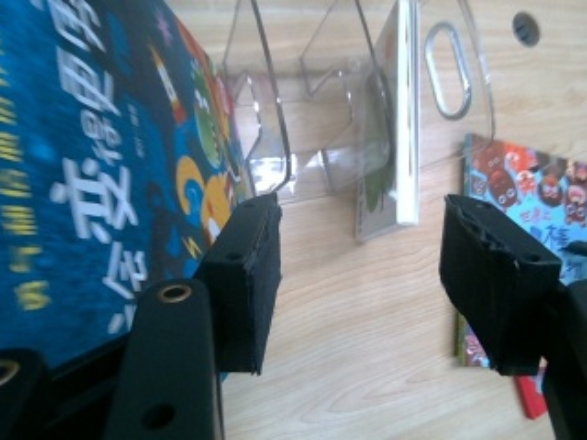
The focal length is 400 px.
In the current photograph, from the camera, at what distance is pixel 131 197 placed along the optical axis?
0.522 ft

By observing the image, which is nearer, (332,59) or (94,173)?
(94,173)

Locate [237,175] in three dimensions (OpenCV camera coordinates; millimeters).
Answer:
(-45, -37, 333)

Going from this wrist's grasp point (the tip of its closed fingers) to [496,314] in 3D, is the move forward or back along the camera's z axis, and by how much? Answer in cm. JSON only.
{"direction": "back", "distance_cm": 3.4}

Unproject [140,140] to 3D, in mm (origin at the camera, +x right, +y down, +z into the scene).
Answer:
(-65, -34, 176)

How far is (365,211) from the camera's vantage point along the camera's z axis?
1.194 ft

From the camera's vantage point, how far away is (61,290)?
11.4cm

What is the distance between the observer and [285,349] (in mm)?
372

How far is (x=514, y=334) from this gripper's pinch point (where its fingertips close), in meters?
0.05

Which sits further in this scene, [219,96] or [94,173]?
[219,96]

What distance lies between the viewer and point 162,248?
0.17 metres

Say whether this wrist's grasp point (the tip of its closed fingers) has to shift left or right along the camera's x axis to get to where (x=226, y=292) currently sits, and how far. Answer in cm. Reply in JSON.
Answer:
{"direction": "left", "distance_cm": 3.1}

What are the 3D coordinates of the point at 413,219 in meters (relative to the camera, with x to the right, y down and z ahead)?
(0.084, -0.001, 0.273)

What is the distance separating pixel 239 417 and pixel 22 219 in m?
0.30

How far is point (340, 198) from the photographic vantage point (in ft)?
1.33

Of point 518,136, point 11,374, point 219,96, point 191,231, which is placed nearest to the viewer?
point 11,374

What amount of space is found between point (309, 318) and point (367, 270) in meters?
0.08

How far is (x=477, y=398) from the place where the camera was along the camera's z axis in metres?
0.43

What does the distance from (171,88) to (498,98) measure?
1.394ft

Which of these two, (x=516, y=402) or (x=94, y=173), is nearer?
(x=94, y=173)

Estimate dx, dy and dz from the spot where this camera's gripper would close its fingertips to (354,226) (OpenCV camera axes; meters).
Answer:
(0.045, 0.005, 0.296)

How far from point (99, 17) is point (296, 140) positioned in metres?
0.25

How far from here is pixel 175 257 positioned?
0.19 meters

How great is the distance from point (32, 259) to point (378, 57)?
316 mm

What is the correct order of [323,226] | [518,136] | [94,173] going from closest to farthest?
1. [94,173]
2. [323,226]
3. [518,136]

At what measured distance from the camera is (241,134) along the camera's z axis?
0.38 m

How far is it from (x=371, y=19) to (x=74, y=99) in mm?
392
